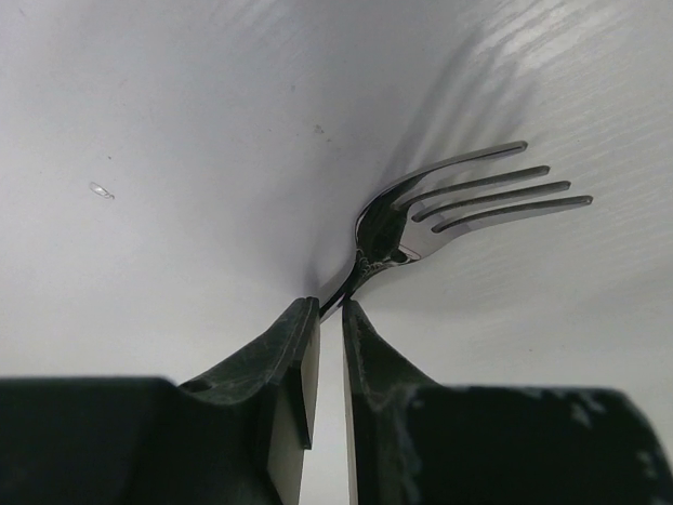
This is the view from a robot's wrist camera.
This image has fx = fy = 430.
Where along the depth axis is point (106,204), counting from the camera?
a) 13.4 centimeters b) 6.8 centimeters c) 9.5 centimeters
a
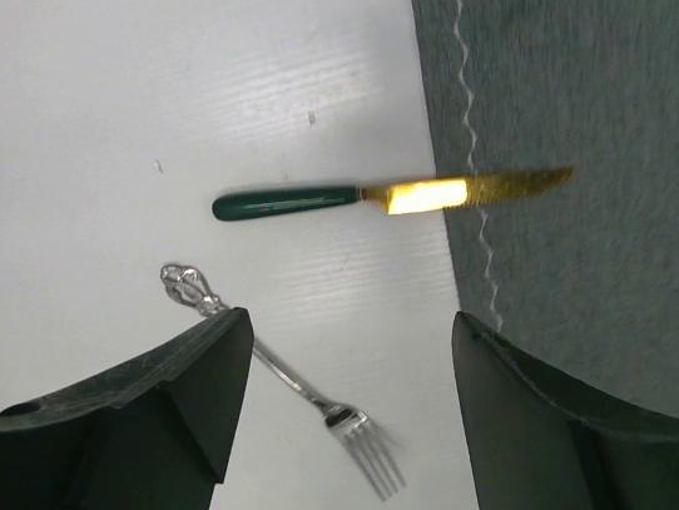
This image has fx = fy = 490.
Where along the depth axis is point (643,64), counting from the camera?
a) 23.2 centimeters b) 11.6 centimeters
a
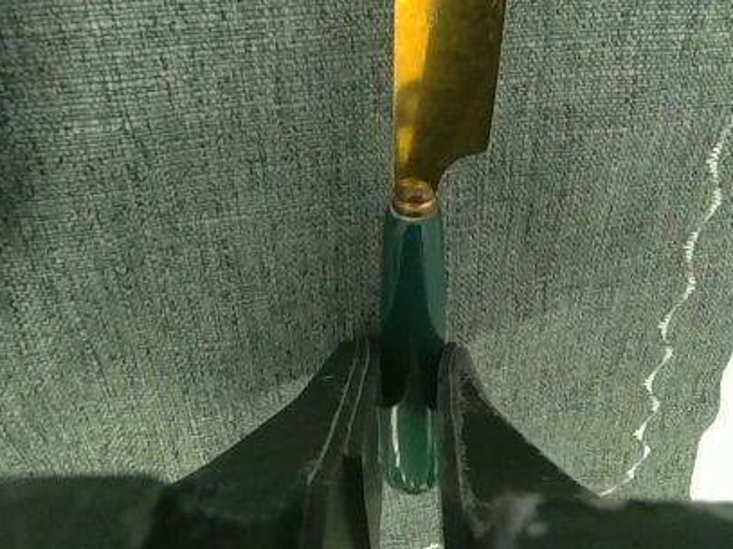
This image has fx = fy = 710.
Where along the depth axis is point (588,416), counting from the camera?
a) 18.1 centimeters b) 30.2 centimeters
a
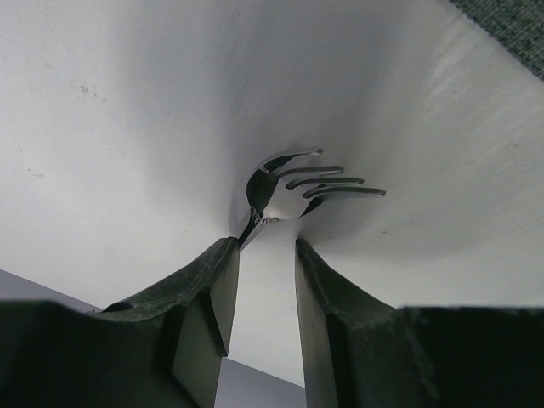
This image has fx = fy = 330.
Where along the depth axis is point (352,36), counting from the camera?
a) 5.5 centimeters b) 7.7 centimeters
b
